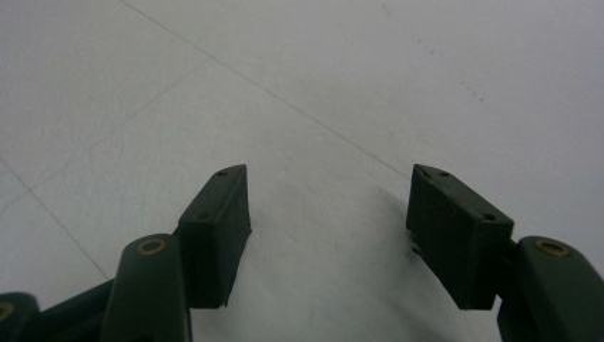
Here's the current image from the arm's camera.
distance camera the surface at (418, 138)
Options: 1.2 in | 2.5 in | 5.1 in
5.1 in
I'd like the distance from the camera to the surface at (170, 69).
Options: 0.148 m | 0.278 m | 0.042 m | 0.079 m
0.148 m
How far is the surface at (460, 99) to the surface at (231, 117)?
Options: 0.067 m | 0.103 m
0.103 m
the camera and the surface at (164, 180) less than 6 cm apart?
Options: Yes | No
No
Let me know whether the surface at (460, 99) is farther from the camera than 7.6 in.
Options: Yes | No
No
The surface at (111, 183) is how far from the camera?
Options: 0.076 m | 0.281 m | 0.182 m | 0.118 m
0.118 m
